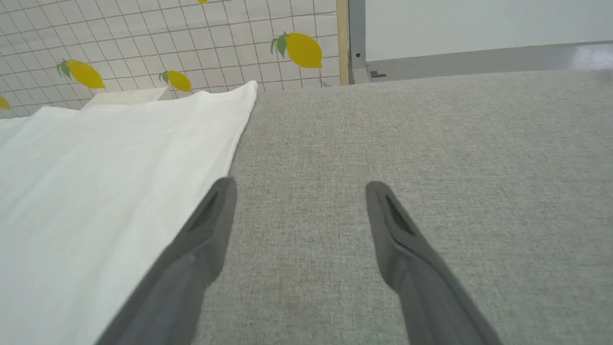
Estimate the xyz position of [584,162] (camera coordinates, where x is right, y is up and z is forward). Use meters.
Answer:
(0.157, 0.006, 0.189)

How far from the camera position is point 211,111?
0.29 meters

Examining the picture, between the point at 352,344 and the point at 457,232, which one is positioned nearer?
the point at 352,344

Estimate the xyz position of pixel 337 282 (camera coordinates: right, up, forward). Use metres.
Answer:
(0.013, -0.048, 0.148)

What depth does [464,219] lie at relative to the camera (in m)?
0.17

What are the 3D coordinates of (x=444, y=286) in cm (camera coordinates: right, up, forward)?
(3.0, -2.4, 7.3)

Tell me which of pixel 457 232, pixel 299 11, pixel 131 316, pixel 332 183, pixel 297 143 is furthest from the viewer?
pixel 299 11

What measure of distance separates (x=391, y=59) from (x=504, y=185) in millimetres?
841

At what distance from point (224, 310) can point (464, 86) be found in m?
0.25

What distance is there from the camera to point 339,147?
0.729ft

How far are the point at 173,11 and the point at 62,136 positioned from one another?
55.5 cm

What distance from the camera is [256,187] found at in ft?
0.65

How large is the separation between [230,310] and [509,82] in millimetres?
278

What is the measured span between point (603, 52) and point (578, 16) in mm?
146

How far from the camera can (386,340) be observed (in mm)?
129

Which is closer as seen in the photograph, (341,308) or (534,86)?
(341,308)

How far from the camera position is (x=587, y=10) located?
2.714 ft

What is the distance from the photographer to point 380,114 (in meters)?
0.25

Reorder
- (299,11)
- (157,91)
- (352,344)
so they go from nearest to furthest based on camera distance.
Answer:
(352,344) → (299,11) → (157,91)

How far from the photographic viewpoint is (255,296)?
0.480 feet

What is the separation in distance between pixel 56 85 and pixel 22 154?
0.79 m

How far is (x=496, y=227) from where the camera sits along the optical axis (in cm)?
16.1

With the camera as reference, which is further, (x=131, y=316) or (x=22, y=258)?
(x=22, y=258)
